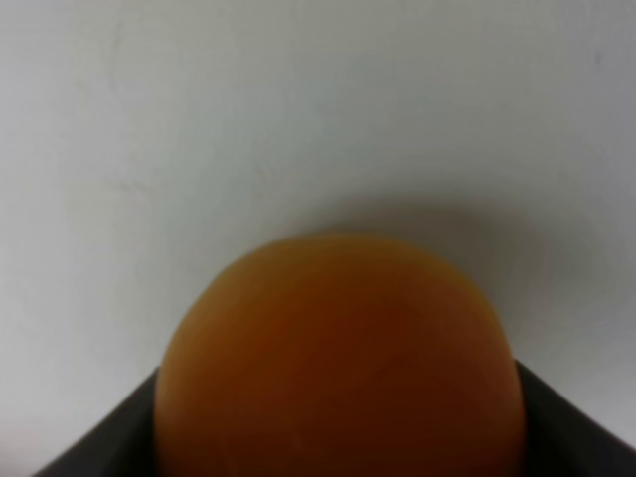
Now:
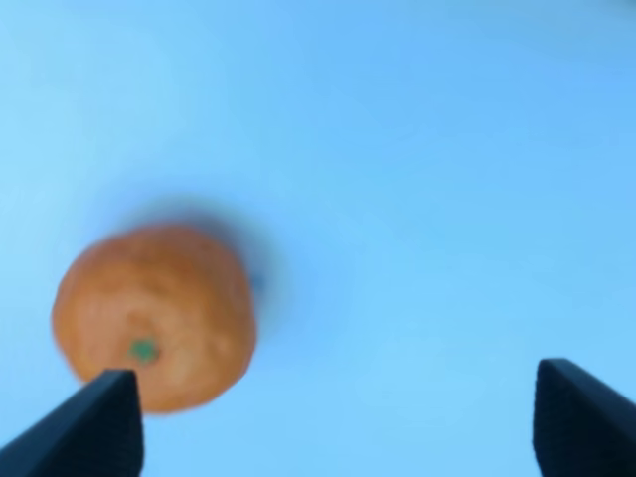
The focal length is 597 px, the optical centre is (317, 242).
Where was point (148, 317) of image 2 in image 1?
out of view
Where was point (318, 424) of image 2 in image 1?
out of view
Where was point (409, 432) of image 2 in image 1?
out of view
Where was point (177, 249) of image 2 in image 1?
out of view
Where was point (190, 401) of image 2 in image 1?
out of view
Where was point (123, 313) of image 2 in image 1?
out of view
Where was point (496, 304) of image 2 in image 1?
out of view
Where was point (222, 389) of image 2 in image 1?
out of view
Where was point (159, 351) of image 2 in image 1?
out of view
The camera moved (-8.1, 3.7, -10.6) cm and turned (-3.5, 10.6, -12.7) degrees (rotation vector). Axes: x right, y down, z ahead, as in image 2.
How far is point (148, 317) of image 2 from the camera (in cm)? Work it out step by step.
In image 1: out of view, so can't triangulate
Depth ≈ 19.7 cm
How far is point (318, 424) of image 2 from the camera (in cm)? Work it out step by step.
In image 1: out of view, so can't triangulate
Depth ≈ 27.9 cm
